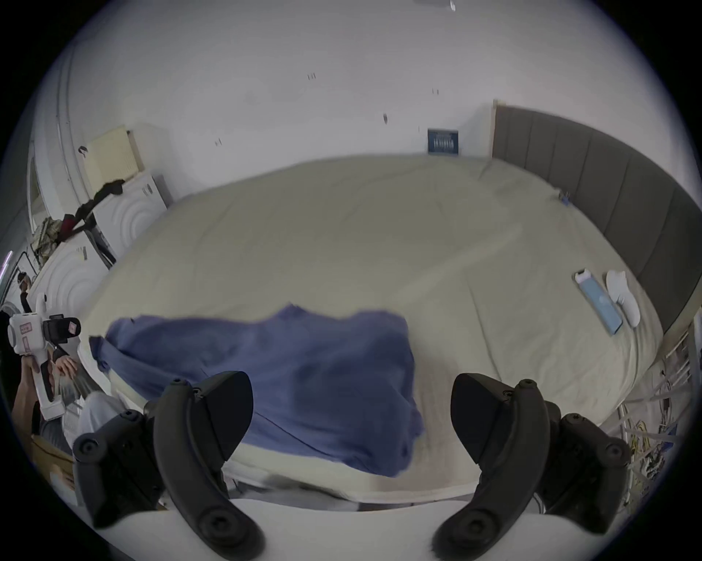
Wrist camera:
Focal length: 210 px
> How far is the spot at (489,233) from me, looking through this camera?
0.338 m
> Of the two, the spot at (436,323) and the spot at (254,442), which one is farther back?
the spot at (436,323)
> What's the distance to the spot at (332,314) from the camera position?
0.272 m
